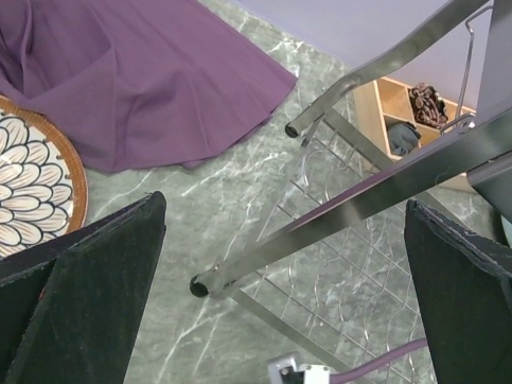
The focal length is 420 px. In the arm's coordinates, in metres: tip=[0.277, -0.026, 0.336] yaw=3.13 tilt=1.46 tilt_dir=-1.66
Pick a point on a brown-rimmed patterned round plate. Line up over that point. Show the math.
Brown-rimmed patterned round plate: pixel (24, 189)
Going straight down, the gripper lands at: (103, 328)
Offset right in the picture ~ -0.100 m
Offset up in the picture ~ 0.112 m
Picture right, in the arm's axes = (cos(yaw), sin(yaw)) = (cos(3.13), sin(3.13)) = (-1.000, 0.012)
Picture up, in the arm's axes = (-sin(yaw), cos(yaw)) = (-0.012, -1.000)
Move = offset right * picture right + offset up * picture up = -0.100 * (-1.000, 0.012) + 0.112 * (-0.012, -1.000) = (0.099, -0.113) m
New position = tip + move = (0.277, -0.026) + (0.099, -0.113) = (0.376, -0.139) m
Distance to move = sqrt(0.099**2 + (-0.113)**2) = 0.150 m
Lined up before moving (within 0.02 m)? 0.150 >= 0.02, so no
